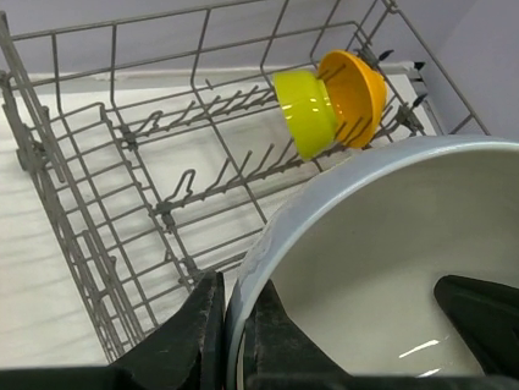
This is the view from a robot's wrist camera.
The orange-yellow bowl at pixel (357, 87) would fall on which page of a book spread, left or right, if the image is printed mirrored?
left
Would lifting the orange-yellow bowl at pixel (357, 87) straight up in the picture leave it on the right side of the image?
yes
